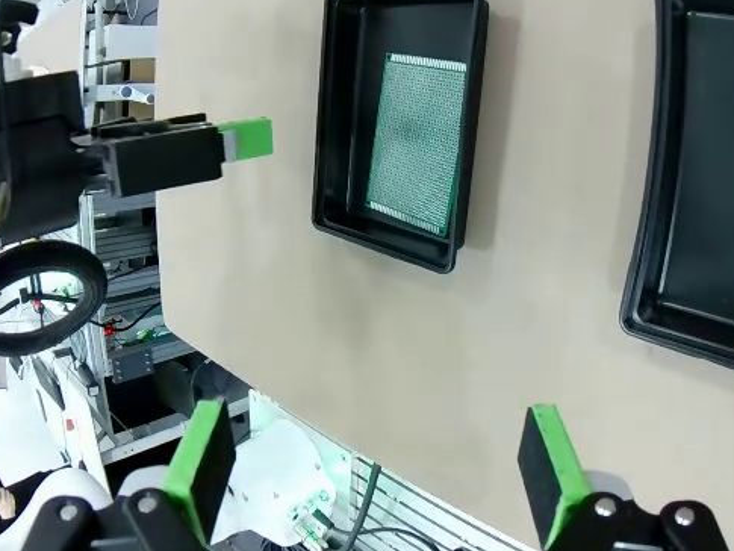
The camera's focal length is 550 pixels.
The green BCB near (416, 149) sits 0.378 m from the camera.
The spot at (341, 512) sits 0.735 m from the camera.
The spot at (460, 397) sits 0.392 m from the camera.
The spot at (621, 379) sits 0.303 m from the camera.
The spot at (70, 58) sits 1.314 m from the camera.
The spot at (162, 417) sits 2.599 m from the camera.
